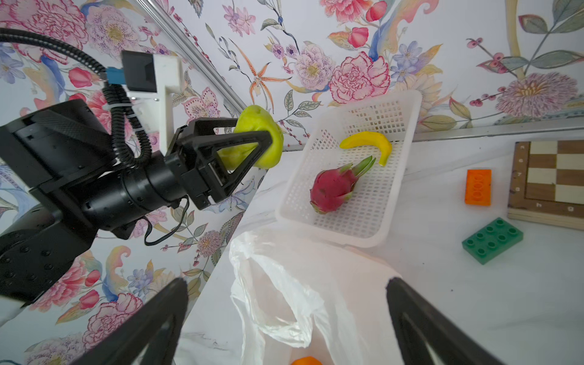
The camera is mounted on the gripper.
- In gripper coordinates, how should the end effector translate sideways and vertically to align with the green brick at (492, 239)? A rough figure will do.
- The alignment correction needed for the green brick at (492, 239) in the end effector's frame is 12 inches right and 5 inches down.
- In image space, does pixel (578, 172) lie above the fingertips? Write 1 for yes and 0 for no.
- 1.
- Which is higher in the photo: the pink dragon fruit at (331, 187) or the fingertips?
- The pink dragon fruit at (331, 187) is higher in the photo.
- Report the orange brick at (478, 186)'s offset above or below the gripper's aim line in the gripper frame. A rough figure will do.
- The TCP, moving up or down in the gripper's frame to center on the orange brick at (478, 186), needs to go 4 inches down.
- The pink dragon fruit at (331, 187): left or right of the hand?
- From what I can see, right.
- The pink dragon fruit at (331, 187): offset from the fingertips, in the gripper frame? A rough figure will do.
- Measured from the fingertips in gripper coordinates, the pink dragon fruit at (331, 187) lies 4 inches right, 6 inches down and 13 inches forward.
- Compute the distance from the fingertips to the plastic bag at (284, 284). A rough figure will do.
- Roughly 4 inches.
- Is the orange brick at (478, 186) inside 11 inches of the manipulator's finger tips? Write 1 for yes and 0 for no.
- 0
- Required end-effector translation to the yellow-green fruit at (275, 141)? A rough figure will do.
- Travel 0 inches left, 0 inches up and 6 inches forward.
